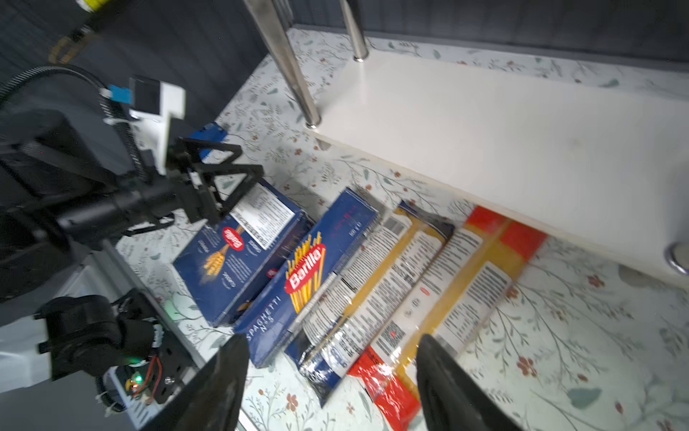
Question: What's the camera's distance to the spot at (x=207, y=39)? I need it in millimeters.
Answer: Somewhere near 597 mm.

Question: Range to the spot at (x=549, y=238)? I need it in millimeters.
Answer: Its depth is about 312 mm.

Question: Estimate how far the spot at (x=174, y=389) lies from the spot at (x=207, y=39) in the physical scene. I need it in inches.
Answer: It comes to 27 in.

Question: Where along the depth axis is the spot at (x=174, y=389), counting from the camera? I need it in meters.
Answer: The camera is 0.38 m from the spot at (x=174, y=389).

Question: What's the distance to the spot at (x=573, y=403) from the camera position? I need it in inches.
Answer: The camera is 10 in from the spot at (x=573, y=403).

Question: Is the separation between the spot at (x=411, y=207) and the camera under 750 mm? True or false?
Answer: True.

